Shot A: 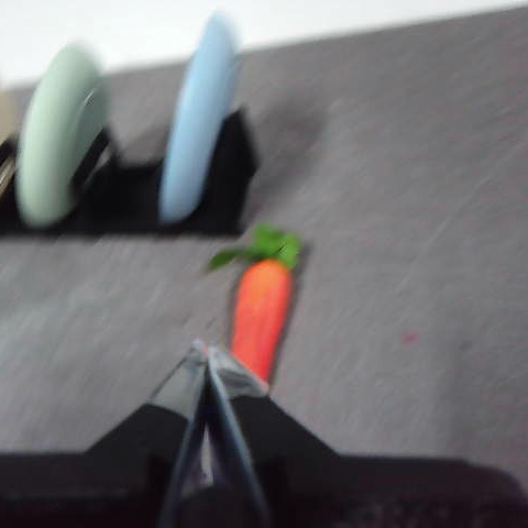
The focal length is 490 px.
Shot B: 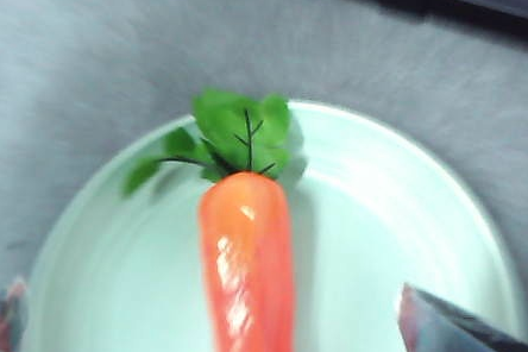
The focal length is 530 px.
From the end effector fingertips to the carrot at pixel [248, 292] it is 0.08 m.
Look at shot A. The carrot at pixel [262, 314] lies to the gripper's right.
